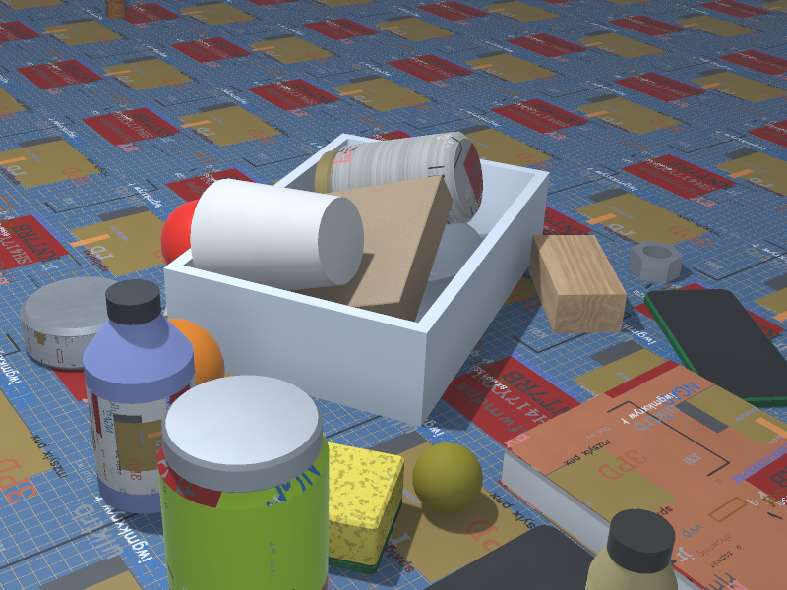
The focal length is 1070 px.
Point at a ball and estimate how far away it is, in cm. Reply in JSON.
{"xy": [448, 478], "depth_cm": 62.8}
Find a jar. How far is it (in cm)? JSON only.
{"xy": [245, 487], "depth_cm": 45.2}
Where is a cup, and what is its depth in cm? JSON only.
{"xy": [276, 235], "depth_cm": 72.7}
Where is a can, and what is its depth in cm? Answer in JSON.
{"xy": [64, 320], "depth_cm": 76.7}
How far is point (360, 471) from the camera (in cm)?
62.8
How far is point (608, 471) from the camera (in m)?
0.646
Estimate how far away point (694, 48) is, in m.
1.556
